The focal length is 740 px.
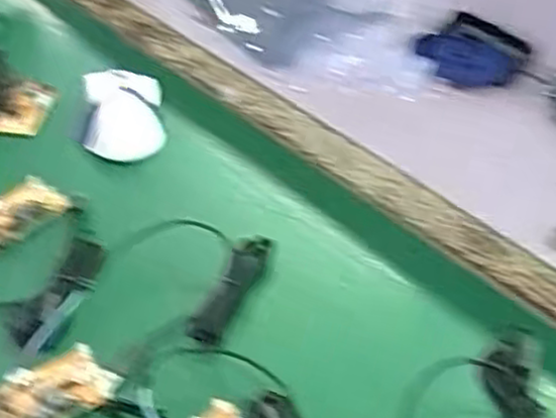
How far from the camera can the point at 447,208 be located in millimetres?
644

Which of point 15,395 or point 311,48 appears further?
point 311,48

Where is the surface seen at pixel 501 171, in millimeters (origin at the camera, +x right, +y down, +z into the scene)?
(212, -36, 700)

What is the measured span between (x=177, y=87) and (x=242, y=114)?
82 millimetres

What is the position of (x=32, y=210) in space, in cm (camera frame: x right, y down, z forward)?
(-20.3, 0.1, 61.7)

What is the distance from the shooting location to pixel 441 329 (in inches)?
21.47

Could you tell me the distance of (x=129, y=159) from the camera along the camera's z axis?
683 mm

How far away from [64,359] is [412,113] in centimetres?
43.7

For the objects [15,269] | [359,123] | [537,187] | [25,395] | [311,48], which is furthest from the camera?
[311,48]

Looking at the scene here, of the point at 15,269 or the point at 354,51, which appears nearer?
the point at 15,269

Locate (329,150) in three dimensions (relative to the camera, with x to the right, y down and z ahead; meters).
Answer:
(0.049, -0.055, 0.702)

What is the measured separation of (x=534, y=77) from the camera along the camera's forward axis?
0.811 m

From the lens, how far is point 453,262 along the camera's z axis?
60.1 cm

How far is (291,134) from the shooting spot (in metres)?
0.723

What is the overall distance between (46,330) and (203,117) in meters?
0.306

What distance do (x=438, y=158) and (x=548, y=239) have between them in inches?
5.59

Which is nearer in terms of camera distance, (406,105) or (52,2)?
(406,105)

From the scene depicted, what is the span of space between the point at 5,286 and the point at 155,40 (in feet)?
1.204

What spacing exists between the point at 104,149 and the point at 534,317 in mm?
401

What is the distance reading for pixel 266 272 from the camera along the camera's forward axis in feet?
1.927

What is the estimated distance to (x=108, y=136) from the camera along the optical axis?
68.8cm

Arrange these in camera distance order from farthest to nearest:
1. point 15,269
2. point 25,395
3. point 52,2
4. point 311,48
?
1. point 52,2
2. point 311,48
3. point 15,269
4. point 25,395

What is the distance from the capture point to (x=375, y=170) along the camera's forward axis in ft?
2.212
